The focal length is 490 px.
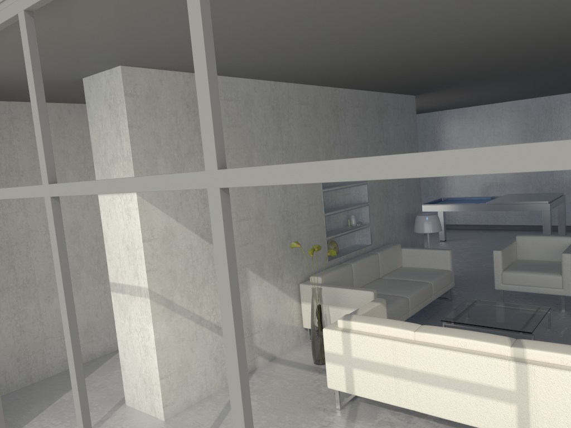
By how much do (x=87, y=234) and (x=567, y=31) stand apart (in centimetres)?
441

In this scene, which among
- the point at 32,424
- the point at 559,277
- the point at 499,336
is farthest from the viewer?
the point at 559,277

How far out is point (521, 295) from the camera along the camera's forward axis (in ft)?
18.6

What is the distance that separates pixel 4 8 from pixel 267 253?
289cm

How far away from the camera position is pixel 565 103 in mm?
8851

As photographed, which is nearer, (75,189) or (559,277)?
(75,189)

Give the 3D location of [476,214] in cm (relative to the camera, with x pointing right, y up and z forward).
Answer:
(390, -2, 1011)

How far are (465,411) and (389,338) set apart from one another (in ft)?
1.94

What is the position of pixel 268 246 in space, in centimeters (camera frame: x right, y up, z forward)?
(-15, -29, 444)

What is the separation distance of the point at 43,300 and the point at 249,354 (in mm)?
1961

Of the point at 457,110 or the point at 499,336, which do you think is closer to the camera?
the point at 499,336

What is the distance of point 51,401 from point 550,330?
4413mm

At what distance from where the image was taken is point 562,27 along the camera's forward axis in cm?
336

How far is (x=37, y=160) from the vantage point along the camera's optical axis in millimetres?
4470

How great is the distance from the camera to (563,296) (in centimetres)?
503

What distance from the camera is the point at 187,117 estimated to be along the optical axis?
373cm

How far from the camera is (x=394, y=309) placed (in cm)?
451

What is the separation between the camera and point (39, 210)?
4485 mm

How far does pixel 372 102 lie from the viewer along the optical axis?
5.92m

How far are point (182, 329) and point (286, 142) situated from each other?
1961mm

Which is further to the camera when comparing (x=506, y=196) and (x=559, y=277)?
(x=506, y=196)

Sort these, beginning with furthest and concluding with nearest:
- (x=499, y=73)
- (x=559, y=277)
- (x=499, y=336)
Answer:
(x=499, y=73) → (x=559, y=277) → (x=499, y=336)

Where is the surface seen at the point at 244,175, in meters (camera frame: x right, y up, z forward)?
(-0.11, 0.10, 1.27)
